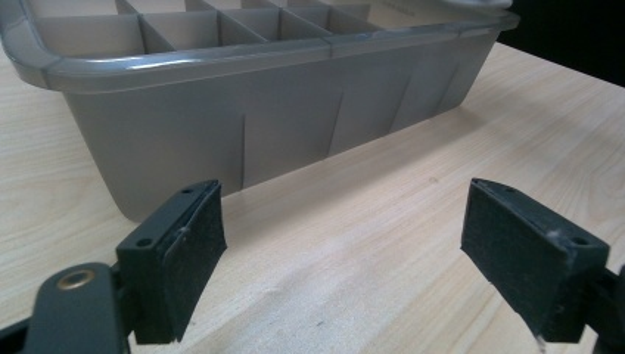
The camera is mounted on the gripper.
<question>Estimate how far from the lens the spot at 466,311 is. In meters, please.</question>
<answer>0.139 m</answer>
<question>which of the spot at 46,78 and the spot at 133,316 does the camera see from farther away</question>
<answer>the spot at 46,78</answer>
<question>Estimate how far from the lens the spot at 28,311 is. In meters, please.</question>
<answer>0.107 m</answer>
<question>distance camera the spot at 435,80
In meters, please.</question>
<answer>0.226 m</answer>
